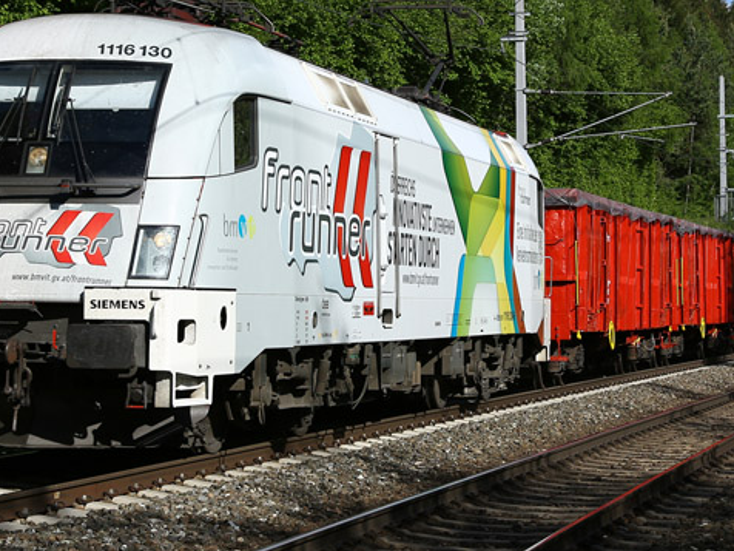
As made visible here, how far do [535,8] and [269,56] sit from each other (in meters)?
32.9

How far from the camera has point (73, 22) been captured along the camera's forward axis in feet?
35.2

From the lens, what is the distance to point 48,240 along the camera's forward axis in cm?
1005

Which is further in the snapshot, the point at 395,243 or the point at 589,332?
the point at 589,332

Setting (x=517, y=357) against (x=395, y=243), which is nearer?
(x=395, y=243)

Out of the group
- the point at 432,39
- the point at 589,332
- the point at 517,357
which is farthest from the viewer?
the point at 432,39

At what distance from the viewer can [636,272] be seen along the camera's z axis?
26.3m

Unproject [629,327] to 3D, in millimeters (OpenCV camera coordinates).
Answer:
(5102, 1015, 25661)

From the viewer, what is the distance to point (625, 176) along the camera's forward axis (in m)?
51.4

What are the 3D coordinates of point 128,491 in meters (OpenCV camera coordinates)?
(-1.86, 1.68, 10.64)

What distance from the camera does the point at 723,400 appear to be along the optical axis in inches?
849

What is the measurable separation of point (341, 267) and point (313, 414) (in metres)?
3.20

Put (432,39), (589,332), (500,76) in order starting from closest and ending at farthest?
(589,332), (432,39), (500,76)

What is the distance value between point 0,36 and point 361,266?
434cm

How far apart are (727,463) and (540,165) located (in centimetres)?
2862

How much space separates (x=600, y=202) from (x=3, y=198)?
15.6m

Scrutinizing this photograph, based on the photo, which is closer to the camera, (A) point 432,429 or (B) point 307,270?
(B) point 307,270

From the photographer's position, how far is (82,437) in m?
10.4

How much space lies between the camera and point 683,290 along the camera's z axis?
30.1 m

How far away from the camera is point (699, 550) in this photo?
9.45 m

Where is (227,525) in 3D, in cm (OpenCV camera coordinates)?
(-100, 180, 980)

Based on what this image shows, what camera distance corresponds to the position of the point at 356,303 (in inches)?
529

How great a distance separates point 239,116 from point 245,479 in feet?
10.1
